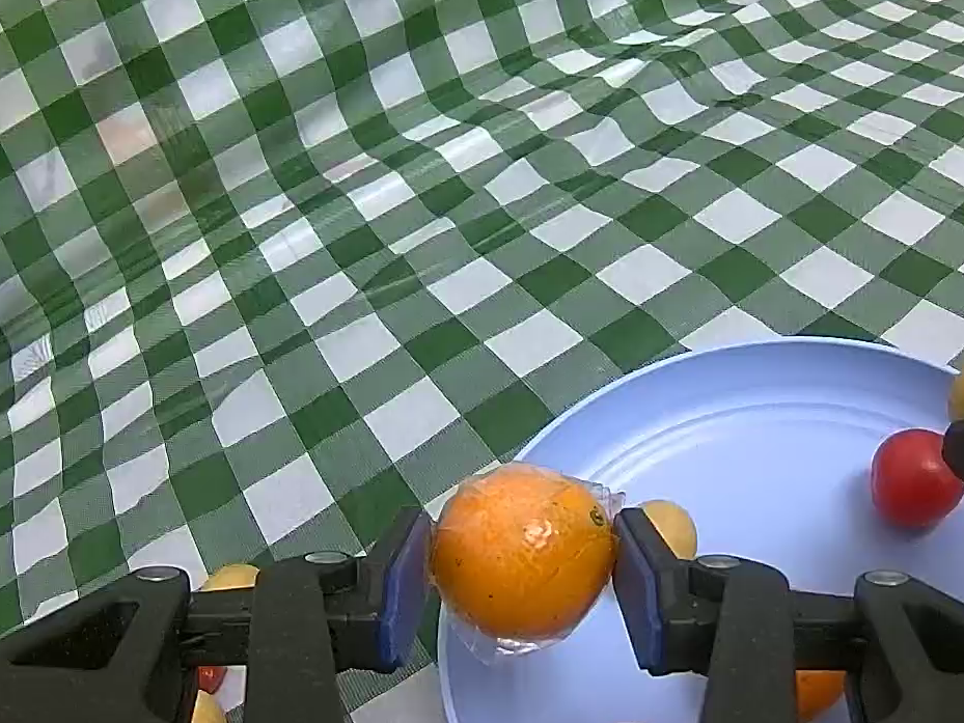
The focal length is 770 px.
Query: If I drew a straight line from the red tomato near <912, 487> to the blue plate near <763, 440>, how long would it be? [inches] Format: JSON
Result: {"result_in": 2.5}
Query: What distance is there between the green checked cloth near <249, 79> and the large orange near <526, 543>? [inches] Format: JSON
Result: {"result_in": 17.2}
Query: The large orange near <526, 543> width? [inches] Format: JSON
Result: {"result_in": 1.4}
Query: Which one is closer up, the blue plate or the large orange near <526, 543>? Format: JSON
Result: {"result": "large orange"}
